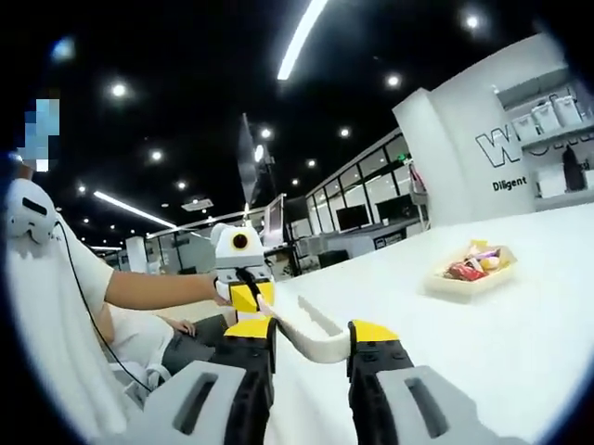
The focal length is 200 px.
Query: Find the depth of the shallow cream container located at 466,286. No need to be exact.
Result: About 22 cm.
Query: Check: the surface at 166,253 nearer than 200 cm to camera?
Result: No.
Query: What's the distance between the surface at 326,298 and the shallow cream container located at 466,286? No need to be exact.
Result: About 31 cm.
